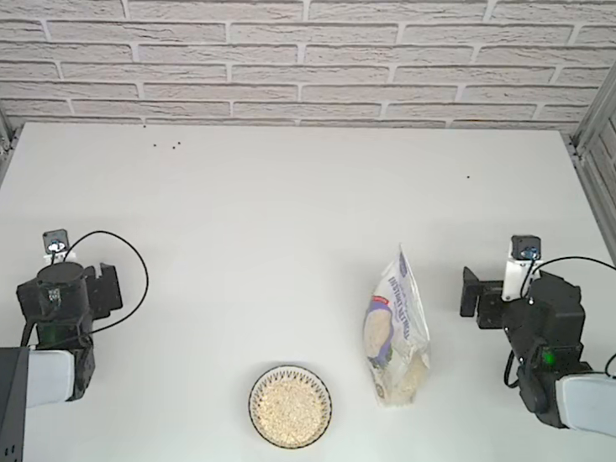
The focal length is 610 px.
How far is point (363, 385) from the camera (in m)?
0.908
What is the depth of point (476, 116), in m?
1.228
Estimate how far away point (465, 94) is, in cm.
118.5
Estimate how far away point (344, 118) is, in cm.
123.1
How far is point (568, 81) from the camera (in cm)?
116.4
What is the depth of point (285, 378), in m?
0.870
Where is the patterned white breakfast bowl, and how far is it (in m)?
(290, 406), 0.830 m
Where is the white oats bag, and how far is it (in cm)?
(396, 331), 81.2 cm
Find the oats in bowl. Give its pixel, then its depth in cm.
(290, 408), 82.8 cm
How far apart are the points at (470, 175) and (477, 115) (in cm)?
14.2
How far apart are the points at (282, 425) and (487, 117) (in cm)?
74.5
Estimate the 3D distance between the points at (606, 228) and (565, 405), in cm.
57.4
